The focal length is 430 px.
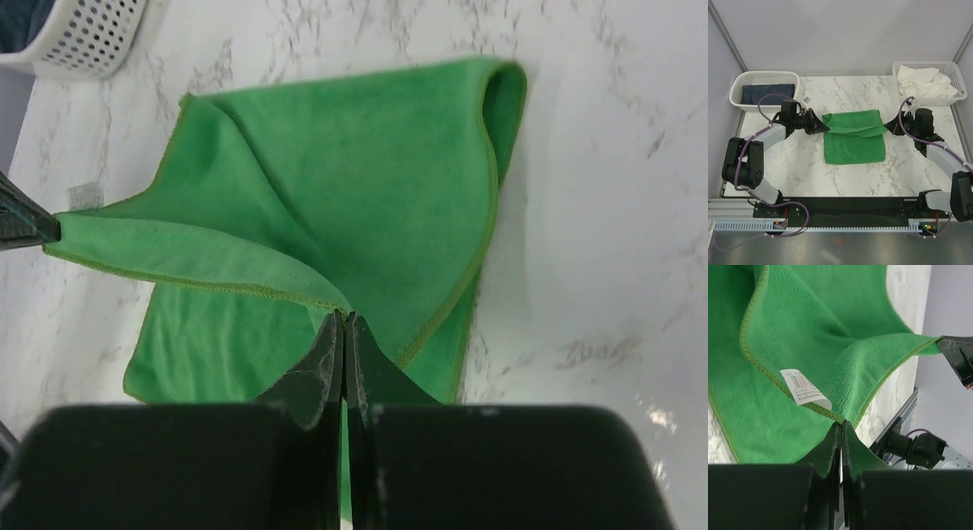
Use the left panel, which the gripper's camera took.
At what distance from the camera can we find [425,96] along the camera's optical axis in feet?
0.896

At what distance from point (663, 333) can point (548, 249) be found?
65 mm

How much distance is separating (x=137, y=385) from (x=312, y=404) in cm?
36.5

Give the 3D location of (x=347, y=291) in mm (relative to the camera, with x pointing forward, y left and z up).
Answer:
(274, 3, -16)

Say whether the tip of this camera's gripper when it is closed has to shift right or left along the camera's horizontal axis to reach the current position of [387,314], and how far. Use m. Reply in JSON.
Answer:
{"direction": "right", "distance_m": 0.023}

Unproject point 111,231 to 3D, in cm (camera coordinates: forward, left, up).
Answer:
(28.2, 15.8, 2.3)

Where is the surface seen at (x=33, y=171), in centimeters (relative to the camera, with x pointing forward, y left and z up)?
(59.4, 44.2, 13.1)

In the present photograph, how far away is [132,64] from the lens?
494 mm

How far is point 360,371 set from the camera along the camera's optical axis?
3.73 inches

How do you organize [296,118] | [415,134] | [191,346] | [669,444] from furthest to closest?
[191,346] > [296,118] > [415,134] > [669,444]

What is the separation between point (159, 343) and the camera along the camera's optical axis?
37.9 centimetres

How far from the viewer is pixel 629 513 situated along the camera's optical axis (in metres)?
0.029

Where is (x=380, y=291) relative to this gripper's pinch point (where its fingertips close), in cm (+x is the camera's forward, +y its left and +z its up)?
(11.6, -2.0, 0.5)

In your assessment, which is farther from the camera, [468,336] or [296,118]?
[296,118]

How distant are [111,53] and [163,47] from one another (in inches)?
2.74

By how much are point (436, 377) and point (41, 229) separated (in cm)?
27.5

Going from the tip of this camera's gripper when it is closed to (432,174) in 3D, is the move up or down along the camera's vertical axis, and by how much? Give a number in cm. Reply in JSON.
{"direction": "up", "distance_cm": 7.7}

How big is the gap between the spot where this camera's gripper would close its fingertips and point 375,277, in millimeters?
124

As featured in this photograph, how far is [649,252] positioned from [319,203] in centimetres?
19.9

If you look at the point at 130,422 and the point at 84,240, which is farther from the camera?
the point at 84,240

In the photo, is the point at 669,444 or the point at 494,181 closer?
the point at 669,444

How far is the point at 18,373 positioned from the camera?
0.529m

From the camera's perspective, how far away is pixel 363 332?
4.96 inches

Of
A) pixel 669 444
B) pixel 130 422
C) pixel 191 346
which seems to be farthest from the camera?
pixel 191 346

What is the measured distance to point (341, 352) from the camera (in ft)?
0.365

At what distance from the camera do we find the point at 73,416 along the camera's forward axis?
3.4cm

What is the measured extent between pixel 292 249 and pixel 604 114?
20.5cm
